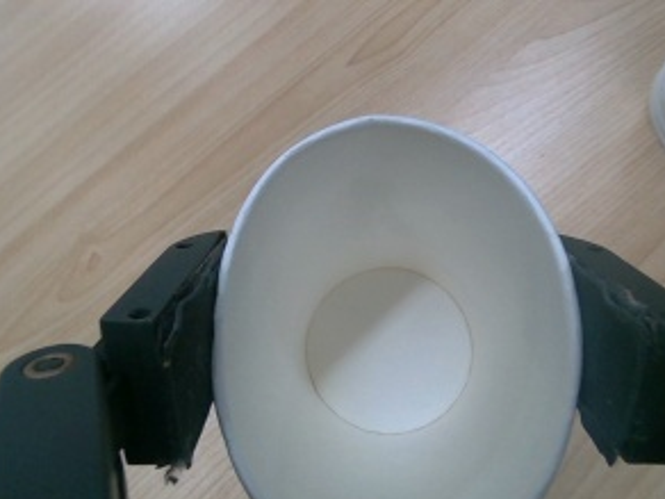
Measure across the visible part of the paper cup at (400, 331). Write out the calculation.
Real size ≈ 6.5 cm
Endpoints: (217, 331), (577, 331)
Size in pixels = 577 - 217 = 360 px
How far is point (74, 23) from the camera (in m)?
0.272
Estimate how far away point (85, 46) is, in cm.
26.7
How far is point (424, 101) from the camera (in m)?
0.231
